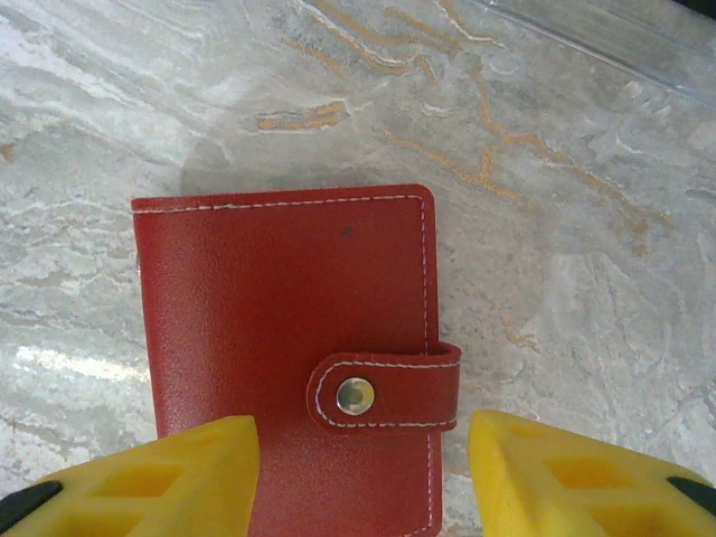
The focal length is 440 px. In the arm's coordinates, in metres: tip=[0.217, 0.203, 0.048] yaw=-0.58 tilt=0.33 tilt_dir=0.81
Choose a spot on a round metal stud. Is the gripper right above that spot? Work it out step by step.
Round metal stud: at (356, 394)
Where the gripper would land: (359, 400)
Gap right in the picture ≈ 0.000 m
Gap up in the picture ≈ 0.001 m
Picture right, in the arm's axes = (cos(yaw), sin(yaw)) = (cos(-0.58), sin(-0.58)) = (0.836, -0.548)
Picture up, in the arm's axes = (-sin(yaw), cos(yaw)) = (0.548, 0.836)
Move = gap right · picture right + gap up · picture up = 0.000 · (0.836, -0.548) + 0.001 · (0.548, 0.836) = (0.001, 0.001) m
Target = tip + move = (0.217, 0.203) + (0.001, 0.001) = (0.218, 0.204) m
Distance to move = √(0.001² + 0.001²) = 0.001 m
Lined up (within 0.02 m)? 0.001 < 0.02, so yes
